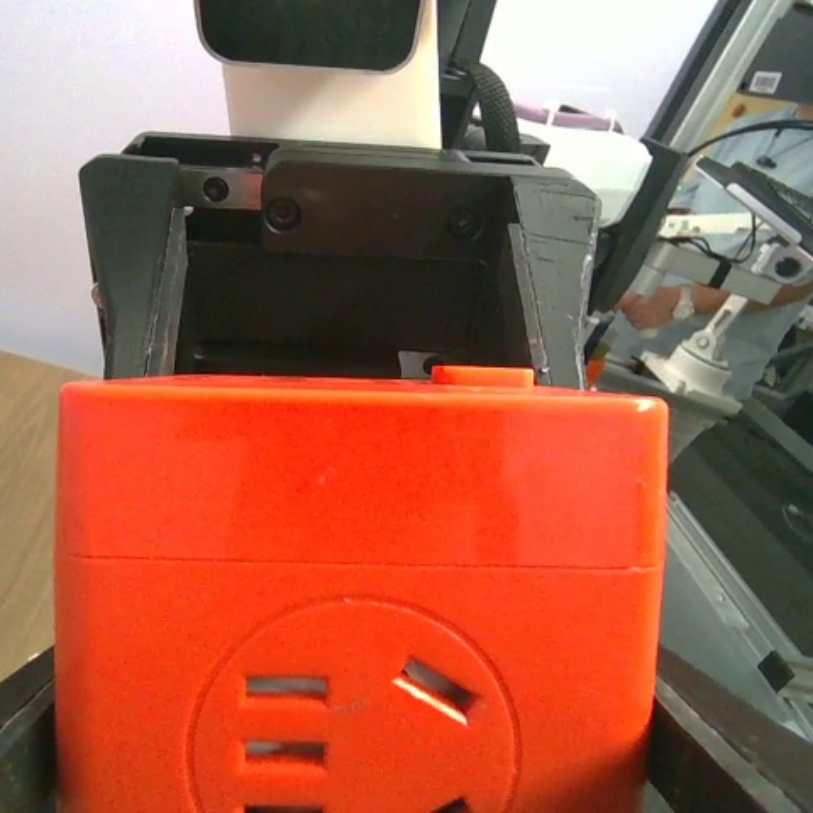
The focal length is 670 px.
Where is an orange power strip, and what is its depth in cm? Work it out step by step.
Position in the image: (349, 597)
Opposite edges: (56, 590), (659, 590)
Size in the image = 659 - 56 = 603 px
True size ≈ 5.7 cm
Distance from the camera = focal length * true size / size in the image = 670 * 5.7 / 603 = 6.3 cm
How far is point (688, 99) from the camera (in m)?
0.618
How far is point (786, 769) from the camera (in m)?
0.055
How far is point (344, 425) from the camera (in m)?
0.060
